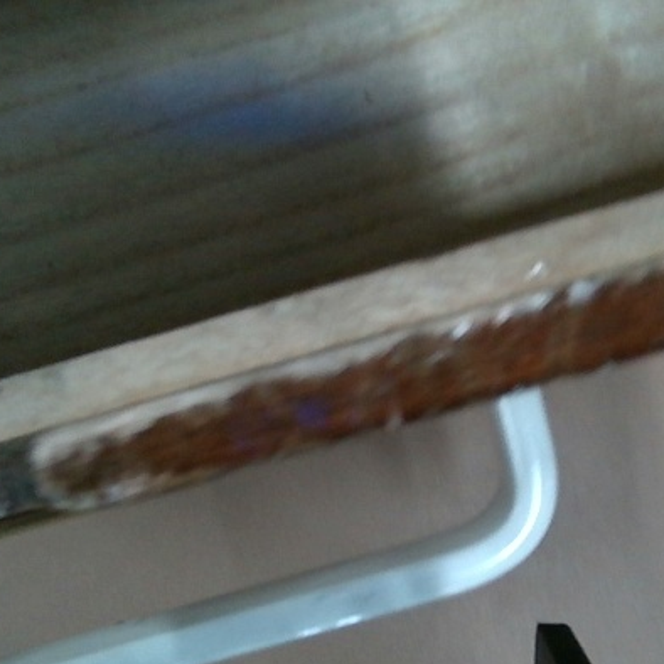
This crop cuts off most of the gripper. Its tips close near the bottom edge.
Along where the gripper points, the separation between its tips and the light-brown grained wooden drawer tray near column 263, row 187 is 3.2 inches.
Centering the tool tip on the light-brown grained wooden drawer tray near column 263, row 187 calls for a sideways translation of 1.3 inches left.
